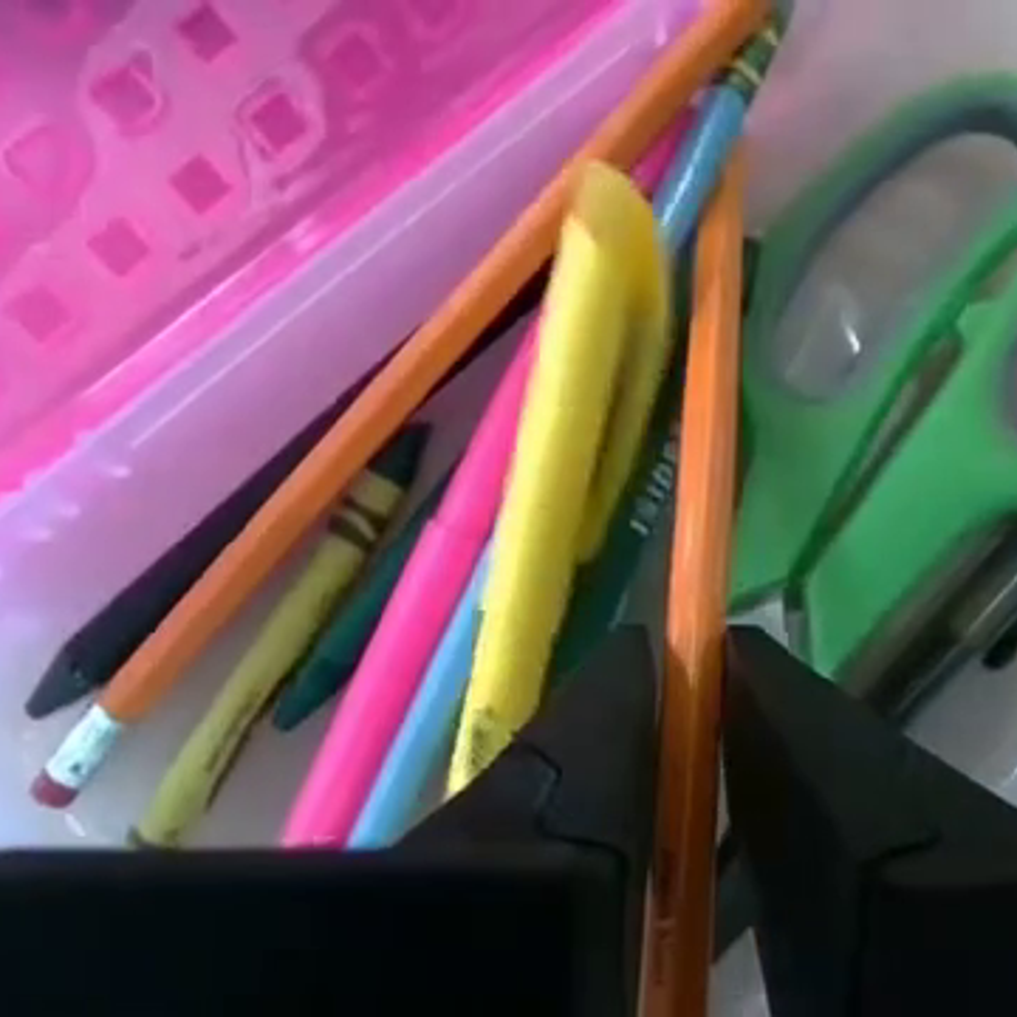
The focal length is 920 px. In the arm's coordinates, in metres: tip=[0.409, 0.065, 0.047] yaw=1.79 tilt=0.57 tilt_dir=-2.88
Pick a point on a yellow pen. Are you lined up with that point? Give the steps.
Yellow pen: pixel (563, 425)
Where the gripper would land: (698, 675)
Error right in the image ≈ -0.015 m
Error up in the image ≈ 0.029 m
Image right, in the arm's axes = (cos(yaw), sin(yaw)) = (cos(1.79), sin(1.79)) = (-0.217, 0.976)
Image up, in the arm's axes = (-sin(yaw), cos(yaw)) = (-0.976, -0.217)
Move = error right × image right + error up × image up = -0.015 × (-0.217, 0.976) + 0.029 × (-0.976, -0.217) = (-0.025, -0.021) m
Goal = tip + move = (0.409, 0.065) + (-0.025, -0.021) = (0.384, 0.044) m
Length of the move = √((-0.025)² + (-0.021)²) = 0.033 m
Lined up (within 0.02 m)? 0.033 ≥ 0.02, so no
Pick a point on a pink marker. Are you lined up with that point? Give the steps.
Pink marker: pixel (444, 566)
Where the gripper would land: (698, 675)
Error right in the image ≈ -0.033 m
Error up in the image ≈ 0.014 m
Image right, in the arm's axes = (cos(yaw), sin(yaw)) = (cos(1.79), sin(1.79)) = (-0.217, 0.976)
Image up, in the arm's axes = (-sin(yaw), cos(yaw)) = (-0.976, -0.217)
Move = error right × image right + error up × image up = -0.033 × (-0.217, 0.976) + 0.014 × (-0.976, -0.217) = (-0.007, -0.035) m
Goal = tip + move = (0.409, 0.065) + (-0.007, -0.035) = (0.402, 0.030) m
Length of the move = √((-0.007)² + (-0.035)²) = 0.036 m
Lined up (within 0.02 m)? 0.036 ≥ 0.02, so no
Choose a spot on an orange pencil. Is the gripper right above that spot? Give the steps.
Orange pencil: pixel (699, 509)
Where the gripper would land: (698, 675)
Error right in the image ≈ 0.000 m
Error up in the image ≈ 0.018 m
Image right, in the arm's axes = (cos(yaw), sin(yaw)) = (cos(1.79), sin(1.79)) = (-0.217, 0.976)
Image up, in the arm's axes = (-sin(yaw), cos(yaw)) = (-0.976, -0.217)
Move = error right × image right + error up × image up = 0.000 × (-0.217, 0.976) + 0.018 × (-0.976, -0.217) = (-0.018, -0.004) m
Goal = tip + move = (0.409, 0.065) + (-0.018, -0.004) = (0.391, 0.061) m
Length of the move = √((-0.018)² + (-0.004)²) = 0.018 m
Lined up (within 0.02 m)? 0.018 < 0.02, so yes
